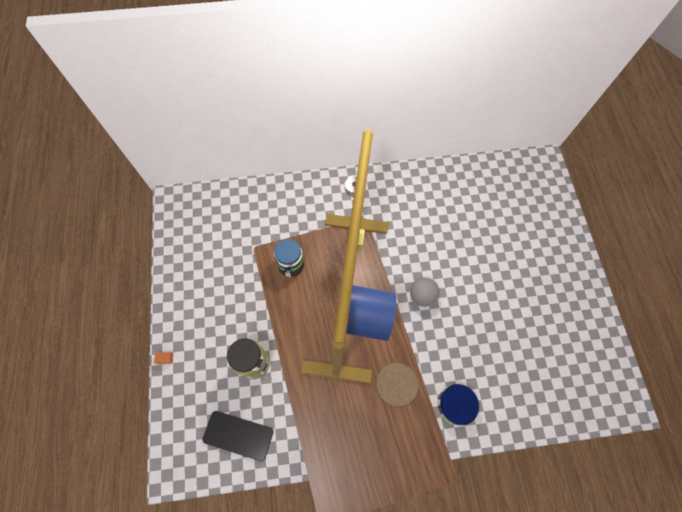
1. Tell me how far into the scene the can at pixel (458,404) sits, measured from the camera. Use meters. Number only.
0.952
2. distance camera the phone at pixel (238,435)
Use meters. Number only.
0.947
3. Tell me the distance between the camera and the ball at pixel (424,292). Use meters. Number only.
1.007
